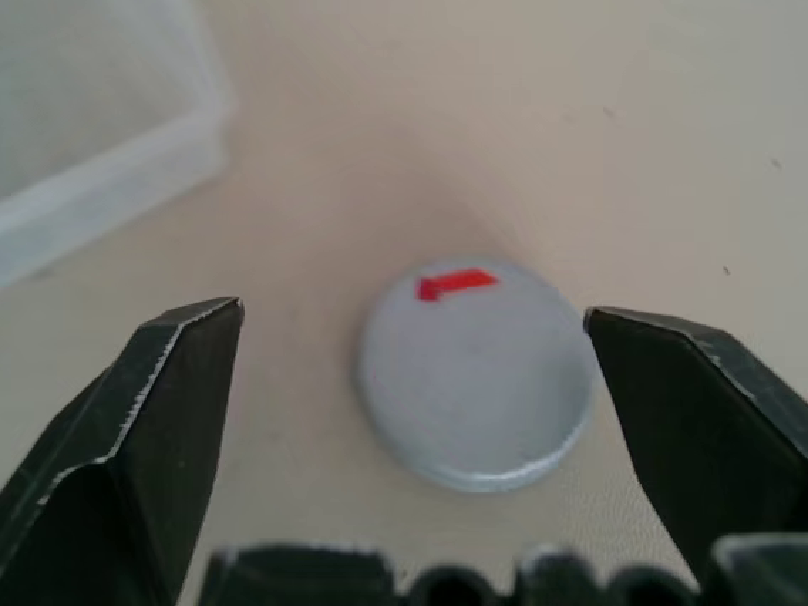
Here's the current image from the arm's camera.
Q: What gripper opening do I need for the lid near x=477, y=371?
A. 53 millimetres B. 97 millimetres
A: A
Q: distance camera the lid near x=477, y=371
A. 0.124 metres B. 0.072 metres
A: A
